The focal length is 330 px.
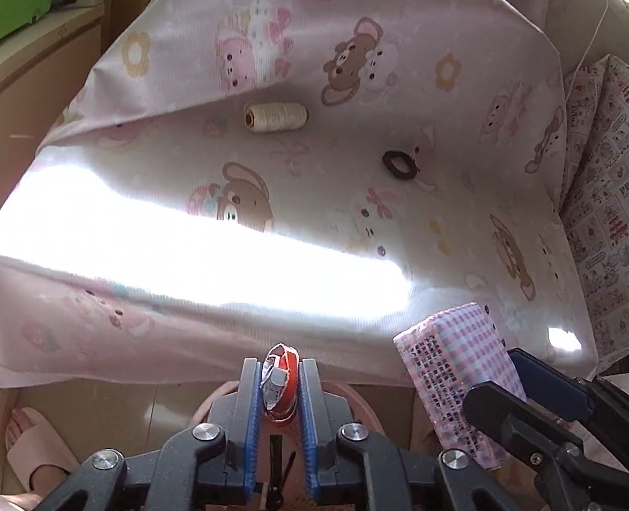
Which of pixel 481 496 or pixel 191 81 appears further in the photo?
pixel 191 81

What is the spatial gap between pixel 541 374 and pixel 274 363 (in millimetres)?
132

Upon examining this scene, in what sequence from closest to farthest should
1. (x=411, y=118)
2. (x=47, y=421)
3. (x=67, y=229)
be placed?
(x=67, y=229) → (x=411, y=118) → (x=47, y=421)

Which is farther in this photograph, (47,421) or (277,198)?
(47,421)

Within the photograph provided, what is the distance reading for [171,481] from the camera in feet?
0.177

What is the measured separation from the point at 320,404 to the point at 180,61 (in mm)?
233

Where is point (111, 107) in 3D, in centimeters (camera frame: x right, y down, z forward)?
(-14.2, -11.2, 18.8)

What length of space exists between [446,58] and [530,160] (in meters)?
0.182

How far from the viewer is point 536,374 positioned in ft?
0.430

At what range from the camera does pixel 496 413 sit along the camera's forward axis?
3.98 inches

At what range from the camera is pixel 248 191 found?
0.209 m

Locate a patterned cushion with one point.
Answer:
(627, 204)

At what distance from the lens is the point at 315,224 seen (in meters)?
0.212

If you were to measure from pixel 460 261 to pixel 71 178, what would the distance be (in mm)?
291

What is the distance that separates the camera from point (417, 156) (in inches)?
12.61

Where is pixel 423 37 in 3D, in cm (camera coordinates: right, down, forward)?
(9.8, -18.8, 22.8)

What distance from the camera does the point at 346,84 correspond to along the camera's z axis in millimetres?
269

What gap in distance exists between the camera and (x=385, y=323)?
18.7cm
